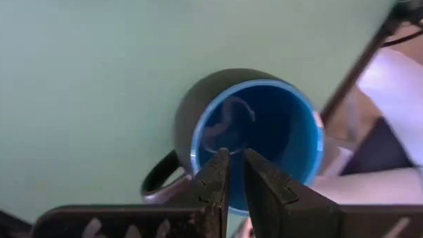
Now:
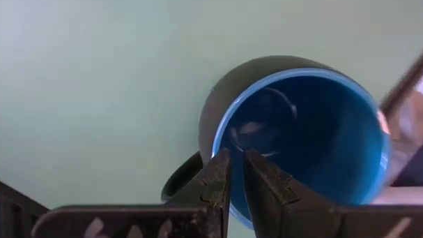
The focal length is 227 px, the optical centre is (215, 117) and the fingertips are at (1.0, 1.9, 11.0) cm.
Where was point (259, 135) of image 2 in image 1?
[226, 136]
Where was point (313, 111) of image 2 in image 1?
[267, 114]
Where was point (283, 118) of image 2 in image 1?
[245, 121]
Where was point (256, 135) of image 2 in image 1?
[223, 136]
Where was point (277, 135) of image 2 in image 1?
[239, 135]
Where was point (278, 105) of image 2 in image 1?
[239, 110]
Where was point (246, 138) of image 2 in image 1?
[214, 139]
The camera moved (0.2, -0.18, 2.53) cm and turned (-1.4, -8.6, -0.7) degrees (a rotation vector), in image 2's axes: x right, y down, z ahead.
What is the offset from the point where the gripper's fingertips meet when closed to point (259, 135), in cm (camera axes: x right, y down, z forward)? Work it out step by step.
Match in image 1: (226, 136)
Lens distortion: small
Corrected for the turn = (226, 136) rotated by (1.4, 8.6, 0.7) degrees = (260, 131)
Disparity in y = 131 - 135 = -4 px, too small to triangulate
Depth: about 19.1 cm
Right of the camera = (x - centre x) * depth / focal length = (259 - 215) * 19.1 / 227 = 3.7 cm
Down from the camera = (y - centre y) * depth / focal length = (135 - 117) * 19.1 / 227 = 1.5 cm
From the fingertips = (right, down, depth) - fingertips = (3.7, 1.5, 19.1) - (1.0, 1.9, 11.0) = (2.7, -0.4, 8.1) cm
If I closed now, would that point be between the fingertips? no
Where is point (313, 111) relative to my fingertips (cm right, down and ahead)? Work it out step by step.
Match in image 1: (267, 114)
Lens distortion: small, but the point shifts too little to triangulate reliably
Depth: about 16.1 cm
Right of the camera = (x - centre x) * depth / focal length = (313 - 215) * 16.1 / 227 = 7.0 cm
Down from the camera = (y - centre y) * depth / focal length = (111 - 117) * 16.1 / 227 = -0.4 cm
From the fingertips = (right, down, depth) - fingertips = (7.0, -0.4, 16.1) - (1.0, 1.9, 11.0) = (6.0, -2.3, 5.1) cm
If I closed now, would that point be between the fingertips? no
